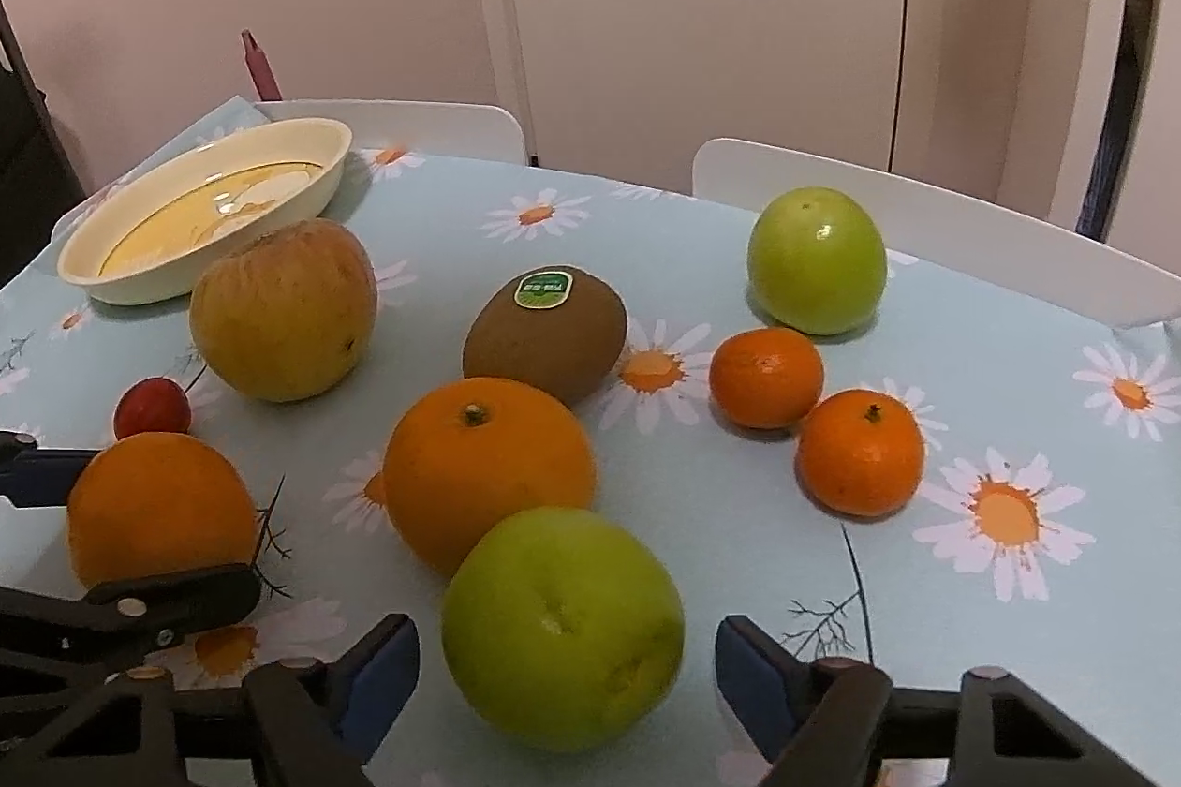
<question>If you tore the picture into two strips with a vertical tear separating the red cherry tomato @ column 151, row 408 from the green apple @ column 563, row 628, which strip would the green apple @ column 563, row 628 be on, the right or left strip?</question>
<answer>right</answer>
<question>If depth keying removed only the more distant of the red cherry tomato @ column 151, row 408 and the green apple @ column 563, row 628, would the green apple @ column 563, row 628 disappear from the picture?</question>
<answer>no</answer>
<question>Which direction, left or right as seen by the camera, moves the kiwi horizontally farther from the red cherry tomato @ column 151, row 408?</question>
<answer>right</answer>
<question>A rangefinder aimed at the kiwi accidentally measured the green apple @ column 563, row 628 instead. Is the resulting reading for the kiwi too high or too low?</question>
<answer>too low</answer>
